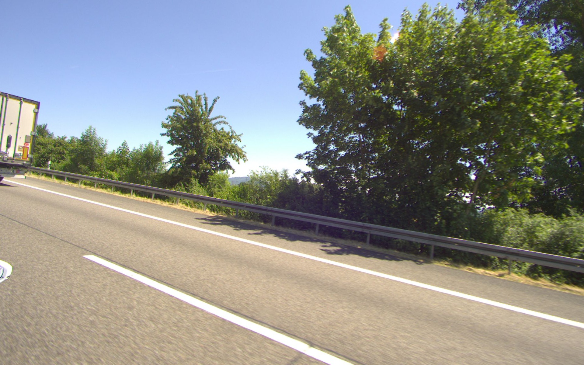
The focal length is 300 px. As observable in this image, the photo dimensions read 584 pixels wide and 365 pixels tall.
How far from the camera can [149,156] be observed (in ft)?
68.7

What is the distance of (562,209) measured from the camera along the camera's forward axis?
910 inches

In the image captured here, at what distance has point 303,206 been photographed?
13.5m

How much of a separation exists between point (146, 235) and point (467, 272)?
8.20 metres

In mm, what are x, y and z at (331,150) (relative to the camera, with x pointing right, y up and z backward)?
(1958, 1996, -15563)

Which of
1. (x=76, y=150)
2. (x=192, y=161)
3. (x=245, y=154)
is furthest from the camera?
(x=76, y=150)

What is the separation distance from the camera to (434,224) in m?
11.0

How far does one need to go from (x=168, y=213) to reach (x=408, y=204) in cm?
942

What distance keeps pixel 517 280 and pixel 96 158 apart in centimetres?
2856

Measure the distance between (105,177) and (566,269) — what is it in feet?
84.4

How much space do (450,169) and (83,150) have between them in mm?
27083

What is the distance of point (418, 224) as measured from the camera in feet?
41.9

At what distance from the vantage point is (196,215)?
502 inches

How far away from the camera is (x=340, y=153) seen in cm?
1448

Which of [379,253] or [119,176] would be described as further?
[119,176]

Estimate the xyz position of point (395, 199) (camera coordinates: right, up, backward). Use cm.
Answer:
(428, -38, -1260)

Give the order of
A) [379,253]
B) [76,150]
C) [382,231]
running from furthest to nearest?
[76,150] > [382,231] > [379,253]

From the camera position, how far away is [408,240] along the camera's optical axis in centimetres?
937

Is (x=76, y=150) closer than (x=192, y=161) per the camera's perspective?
No

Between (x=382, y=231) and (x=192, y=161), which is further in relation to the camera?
(x=192, y=161)

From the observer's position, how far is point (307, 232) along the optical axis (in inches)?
475

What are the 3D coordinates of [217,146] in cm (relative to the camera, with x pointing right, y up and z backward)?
(-506, 284, -1996)

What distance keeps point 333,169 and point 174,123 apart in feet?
37.9
